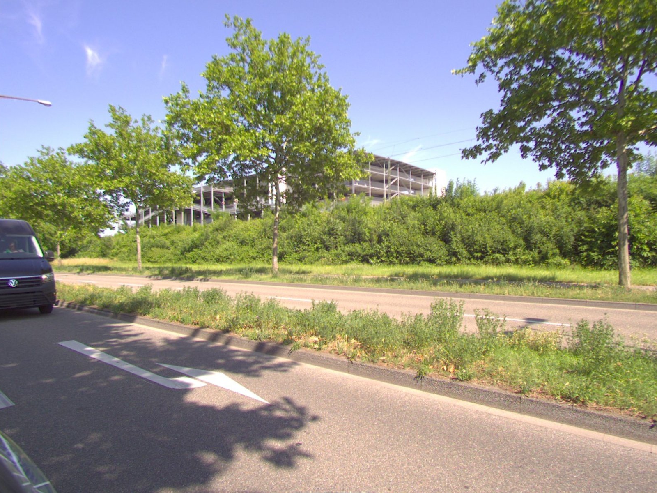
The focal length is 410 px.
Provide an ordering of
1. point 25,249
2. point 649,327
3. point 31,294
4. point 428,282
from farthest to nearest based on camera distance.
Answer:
point 428,282, point 25,249, point 31,294, point 649,327

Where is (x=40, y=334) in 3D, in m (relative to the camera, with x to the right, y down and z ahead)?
(-5.57, 1.65, 8.00)

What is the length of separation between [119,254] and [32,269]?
6135cm

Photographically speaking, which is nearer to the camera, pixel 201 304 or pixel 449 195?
pixel 201 304

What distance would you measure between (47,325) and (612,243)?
2388 centimetres

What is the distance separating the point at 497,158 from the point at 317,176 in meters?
10.3

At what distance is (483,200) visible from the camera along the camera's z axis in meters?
29.6

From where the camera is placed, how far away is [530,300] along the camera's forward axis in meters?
11.0

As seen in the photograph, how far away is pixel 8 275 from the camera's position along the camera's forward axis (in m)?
10.5

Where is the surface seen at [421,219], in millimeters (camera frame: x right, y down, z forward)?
(6928, -1928, 30320)

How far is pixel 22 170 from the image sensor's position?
126 ft

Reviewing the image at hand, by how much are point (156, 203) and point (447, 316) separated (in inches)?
1060

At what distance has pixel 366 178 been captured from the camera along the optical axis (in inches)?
806

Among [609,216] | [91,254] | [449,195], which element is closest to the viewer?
[609,216]

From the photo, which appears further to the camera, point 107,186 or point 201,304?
point 107,186

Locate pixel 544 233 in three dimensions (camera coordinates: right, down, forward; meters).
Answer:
(12.57, -0.76, 23.65)

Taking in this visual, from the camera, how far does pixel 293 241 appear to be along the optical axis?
37006 millimetres

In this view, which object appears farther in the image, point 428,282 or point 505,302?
point 428,282

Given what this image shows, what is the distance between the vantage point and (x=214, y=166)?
60.7 feet

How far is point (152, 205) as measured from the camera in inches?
1402

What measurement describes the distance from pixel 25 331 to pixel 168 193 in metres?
23.1

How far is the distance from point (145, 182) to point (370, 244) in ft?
56.8

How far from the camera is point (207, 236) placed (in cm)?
4780
